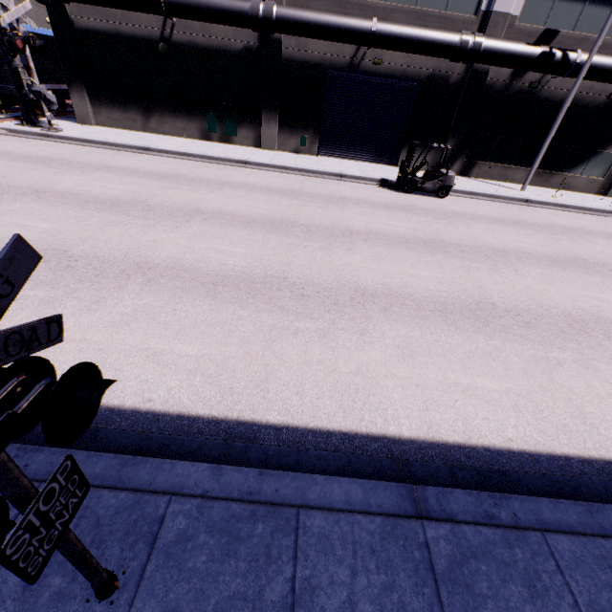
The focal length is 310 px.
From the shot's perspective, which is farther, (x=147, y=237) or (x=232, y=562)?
(x=147, y=237)

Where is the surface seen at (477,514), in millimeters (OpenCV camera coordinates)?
(1777, 2163, 3168)

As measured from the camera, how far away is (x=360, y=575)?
2.68 m

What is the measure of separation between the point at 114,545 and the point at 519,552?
3751 mm

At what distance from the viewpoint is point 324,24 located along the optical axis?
47.3 feet

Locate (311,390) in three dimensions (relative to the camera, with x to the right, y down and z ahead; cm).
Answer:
(8, 127, 458)

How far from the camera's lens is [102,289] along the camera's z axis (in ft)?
19.6

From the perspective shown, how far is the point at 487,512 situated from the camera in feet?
10.5

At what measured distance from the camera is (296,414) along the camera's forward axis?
4.21m

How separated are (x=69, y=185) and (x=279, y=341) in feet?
34.0

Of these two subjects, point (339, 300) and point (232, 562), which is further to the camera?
point (339, 300)

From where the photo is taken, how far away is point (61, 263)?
6.55m

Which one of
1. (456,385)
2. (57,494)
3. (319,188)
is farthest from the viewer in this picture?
(319,188)

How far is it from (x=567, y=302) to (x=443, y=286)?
3242 mm

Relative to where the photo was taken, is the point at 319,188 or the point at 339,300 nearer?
the point at 339,300

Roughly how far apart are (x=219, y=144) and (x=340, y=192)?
9.33 meters

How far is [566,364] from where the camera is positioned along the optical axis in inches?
228

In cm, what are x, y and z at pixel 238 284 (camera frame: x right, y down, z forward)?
(-148, -47, 670)

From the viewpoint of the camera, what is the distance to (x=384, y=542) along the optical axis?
2.89 metres

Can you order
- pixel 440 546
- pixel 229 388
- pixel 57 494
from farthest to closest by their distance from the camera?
1. pixel 229 388
2. pixel 440 546
3. pixel 57 494

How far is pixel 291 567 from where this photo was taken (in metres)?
2.66

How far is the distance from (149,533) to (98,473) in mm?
824

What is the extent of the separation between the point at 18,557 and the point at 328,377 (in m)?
3.79
